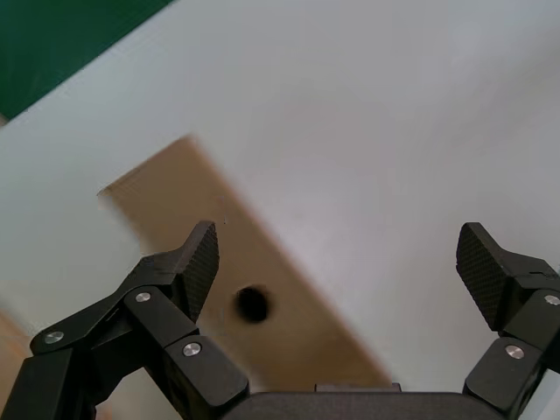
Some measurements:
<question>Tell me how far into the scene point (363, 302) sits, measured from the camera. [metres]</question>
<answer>The camera sees point (363, 302) at a depth of 0.374 metres.</answer>
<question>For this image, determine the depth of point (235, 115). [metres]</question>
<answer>Measured from the camera, point (235, 115) is 0.385 metres away.</answer>
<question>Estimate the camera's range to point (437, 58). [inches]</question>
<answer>The camera sees point (437, 58) at a depth of 16.0 inches.</answer>
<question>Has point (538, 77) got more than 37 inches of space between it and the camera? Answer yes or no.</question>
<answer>no</answer>
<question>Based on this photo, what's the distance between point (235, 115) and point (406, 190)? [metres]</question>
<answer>Straight-line distance, point (235, 115) to point (406, 190): 0.189 metres.</answer>
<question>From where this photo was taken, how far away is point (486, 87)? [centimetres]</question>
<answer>In this image, the depth of point (486, 87) is roughly 40.5 centimetres.</answer>
